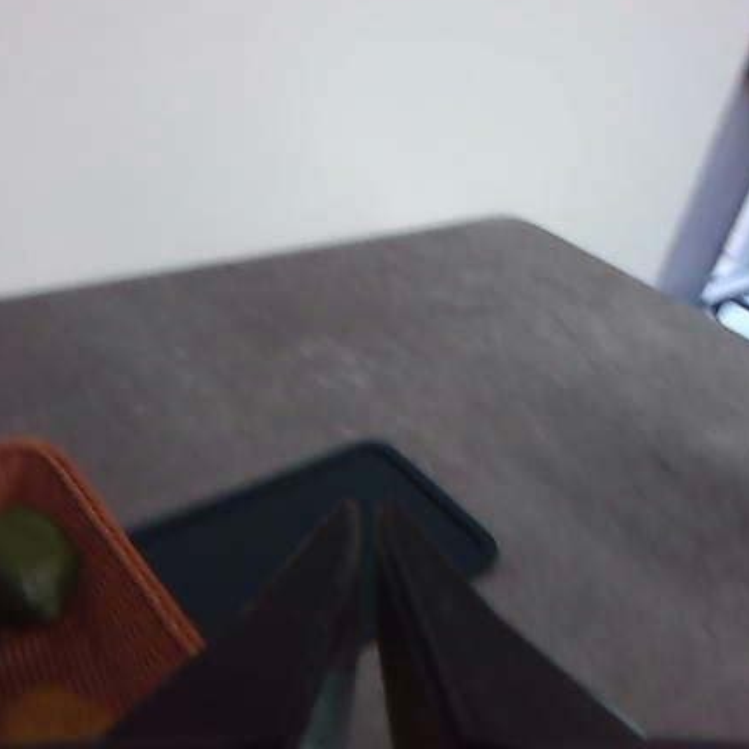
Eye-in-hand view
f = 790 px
Prompt: Could you tell me how far to the left or right the green fruit at [21, 557] is from the fingers? Report lengths in cm.
Response: Close to 20.1 centimeters left.

Prompt: Quick check: fingertips to the basket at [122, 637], along the approach axis, how far? Report lengths in cm.
Response: Around 26.1 centimeters to go.

Prompt: how much further does the gripper need to advance to be level with the green fruit at [21, 557]
Report lengths in cm.
Response: About 27.8 centimeters.

Prompt: Would you need to slide right to line up with the basket? Write 1 for yes and 0 for no.
Response: 0

